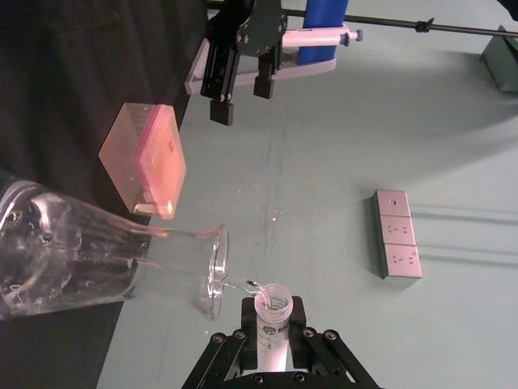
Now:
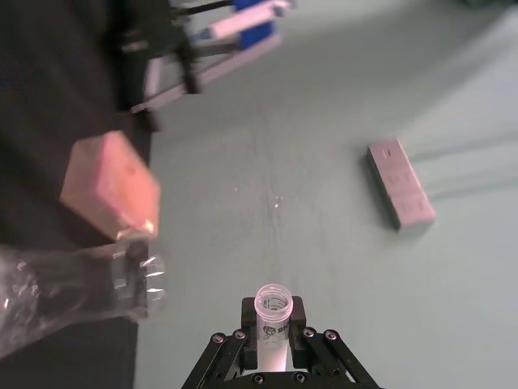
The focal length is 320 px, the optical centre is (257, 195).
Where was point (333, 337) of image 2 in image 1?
on the gripper
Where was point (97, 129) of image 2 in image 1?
[147, 95]
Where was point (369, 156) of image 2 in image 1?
[374, 200]
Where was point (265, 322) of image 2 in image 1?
moved
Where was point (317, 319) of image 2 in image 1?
hidden
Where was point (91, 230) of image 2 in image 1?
[113, 195]
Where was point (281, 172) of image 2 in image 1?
[287, 188]
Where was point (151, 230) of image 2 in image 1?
[170, 211]
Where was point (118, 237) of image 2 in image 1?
[135, 209]
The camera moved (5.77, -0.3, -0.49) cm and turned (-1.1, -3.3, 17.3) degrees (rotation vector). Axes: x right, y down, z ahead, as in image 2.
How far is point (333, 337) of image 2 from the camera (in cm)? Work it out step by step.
In image 1: it moves with the camera, so can't triangulate
Depth ~ 13.2 cm
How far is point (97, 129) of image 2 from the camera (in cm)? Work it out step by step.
In image 1: (147, 95)
Lens distortion: small
Without the rotation = (147, 95) rotated by (1.1, 3.3, -17.3) degrees = (141, 124)
Shift in x = 141 - 97 = 44 px
Pixels from centre = 141 - 257 = -116 px
Depth = (focal length * move right - pixels from centre * move ahead) / shift = (320 * 5.77 - (-116) * (-0.49)) / 44 = (1846.4 - 56.84) / 44 = 1789.56 / 44 = 40.7 cm
